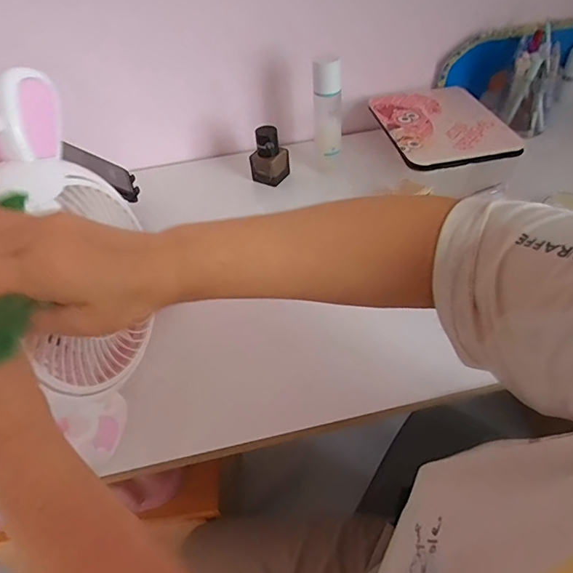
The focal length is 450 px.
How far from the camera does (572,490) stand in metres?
0.215

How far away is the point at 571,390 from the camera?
23.9 cm

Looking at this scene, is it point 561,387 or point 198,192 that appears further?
point 198,192

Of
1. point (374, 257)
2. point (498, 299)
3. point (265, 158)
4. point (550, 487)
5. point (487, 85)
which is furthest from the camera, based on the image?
point (487, 85)

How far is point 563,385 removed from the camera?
0.242 m

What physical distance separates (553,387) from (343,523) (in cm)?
40.4

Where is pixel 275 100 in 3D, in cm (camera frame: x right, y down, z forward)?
(-1.9, -32.3, 77.0)

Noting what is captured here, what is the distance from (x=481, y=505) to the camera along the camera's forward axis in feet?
0.917

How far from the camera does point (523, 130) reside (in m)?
0.787

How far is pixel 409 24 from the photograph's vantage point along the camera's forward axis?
1.010 metres

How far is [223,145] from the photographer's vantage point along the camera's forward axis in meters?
0.798

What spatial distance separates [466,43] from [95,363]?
2.365 ft

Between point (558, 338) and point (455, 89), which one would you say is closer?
point (558, 338)

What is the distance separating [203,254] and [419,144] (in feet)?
1.552

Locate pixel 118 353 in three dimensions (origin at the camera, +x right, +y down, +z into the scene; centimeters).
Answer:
(-15.8, 6.2, 42.6)

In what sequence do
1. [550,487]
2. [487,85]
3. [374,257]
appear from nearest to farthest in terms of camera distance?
1. [550,487]
2. [374,257]
3. [487,85]

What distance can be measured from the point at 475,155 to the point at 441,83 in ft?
0.842

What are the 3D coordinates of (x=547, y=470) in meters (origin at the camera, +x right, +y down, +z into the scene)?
(0.140, 0.098, 0.239)

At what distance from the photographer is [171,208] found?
74.7 cm

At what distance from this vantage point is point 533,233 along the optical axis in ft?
0.875

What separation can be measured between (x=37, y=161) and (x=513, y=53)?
73.3 cm

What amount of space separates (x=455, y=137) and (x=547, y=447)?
518 millimetres

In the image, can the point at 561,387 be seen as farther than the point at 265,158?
No
